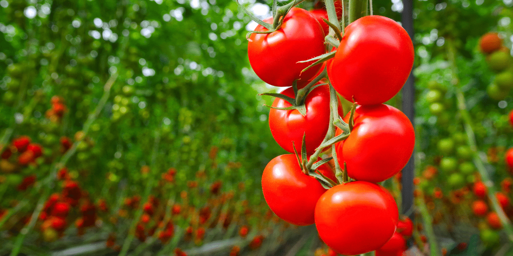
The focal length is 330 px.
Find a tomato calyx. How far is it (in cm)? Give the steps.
Pixel: (298, 95)
Edge pixels: (271, 108), (326, 73)
Apparent size = √((326 − 271)² + (108 − 73)²) = 65 px
Real size ≈ 5.4 cm
Depth = focal length × real size ÷ apparent size = 330 × 5.4 ÷ 65 = 27.4 cm
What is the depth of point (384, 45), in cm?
24.2
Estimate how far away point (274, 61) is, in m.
0.275
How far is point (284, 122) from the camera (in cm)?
29.0
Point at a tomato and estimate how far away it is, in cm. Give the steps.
Pixel: (372, 60)
Edge pixels: (349, 100), (394, 21)
Apparent size = √((394 − 349)² + (100 − 21)²) = 91 px
Real size ≈ 6.6 cm
Depth = focal length × real size ÷ apparent size = 330 × 6.6 ÷ 91 = 23.9 cm
